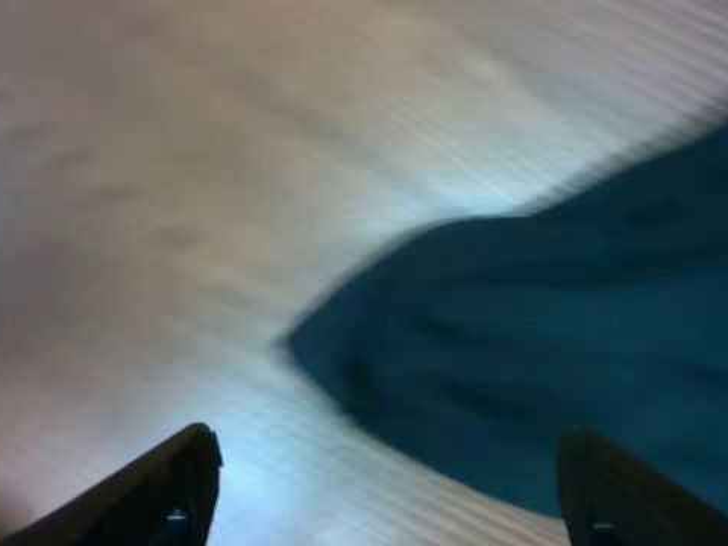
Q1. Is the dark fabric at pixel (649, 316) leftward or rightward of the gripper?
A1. right

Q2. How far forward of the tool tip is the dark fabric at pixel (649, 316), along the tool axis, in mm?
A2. 144 mm

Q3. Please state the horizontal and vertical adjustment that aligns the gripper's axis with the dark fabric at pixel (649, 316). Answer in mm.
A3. 131 mm right, 52 mm down

